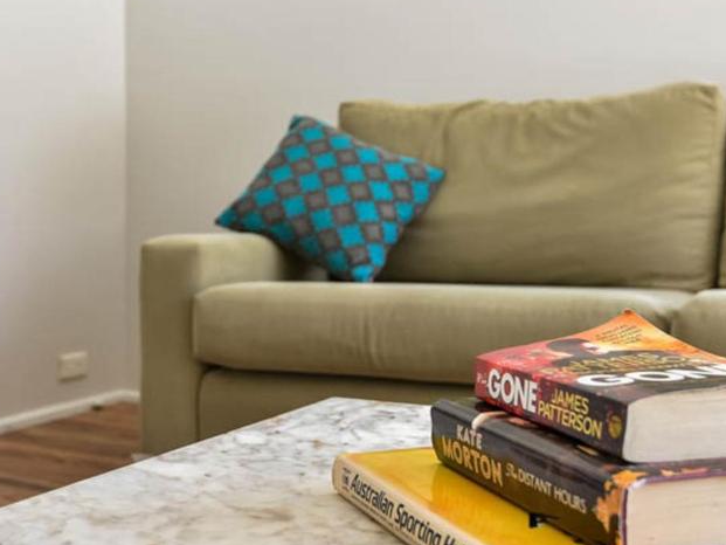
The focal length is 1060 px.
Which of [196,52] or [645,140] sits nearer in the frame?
[645,140]

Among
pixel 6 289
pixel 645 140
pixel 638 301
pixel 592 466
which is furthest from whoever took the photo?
pixel 6 289

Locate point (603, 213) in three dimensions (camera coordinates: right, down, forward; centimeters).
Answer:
(56, -14, 247)

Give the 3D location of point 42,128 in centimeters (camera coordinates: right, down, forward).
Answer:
(-95, -43, 311)

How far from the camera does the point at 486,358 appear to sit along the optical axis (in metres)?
0.78

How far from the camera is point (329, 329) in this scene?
81.9 inches

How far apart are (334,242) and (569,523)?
1.84 m

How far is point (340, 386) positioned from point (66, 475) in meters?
0.81

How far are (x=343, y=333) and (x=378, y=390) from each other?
0.45 feet

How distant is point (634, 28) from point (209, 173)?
1370mm

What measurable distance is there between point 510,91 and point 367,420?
6.81 ft

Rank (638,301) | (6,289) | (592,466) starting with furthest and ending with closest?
(6,289), (638,301), (592,466)

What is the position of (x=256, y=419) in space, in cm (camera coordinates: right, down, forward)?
(-22, 30, 218)

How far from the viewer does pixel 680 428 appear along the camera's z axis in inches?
24.5

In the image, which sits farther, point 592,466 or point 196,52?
point 196,52

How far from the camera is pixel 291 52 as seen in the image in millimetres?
3295

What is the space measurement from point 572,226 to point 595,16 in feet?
2.47

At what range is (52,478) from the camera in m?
2.46

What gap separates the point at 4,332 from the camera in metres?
3.01

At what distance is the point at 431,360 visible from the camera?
6.57ft

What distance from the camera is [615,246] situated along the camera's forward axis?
2452 millimetres

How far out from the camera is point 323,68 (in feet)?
10.7

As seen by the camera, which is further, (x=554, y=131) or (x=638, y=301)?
(x=554, y=131)
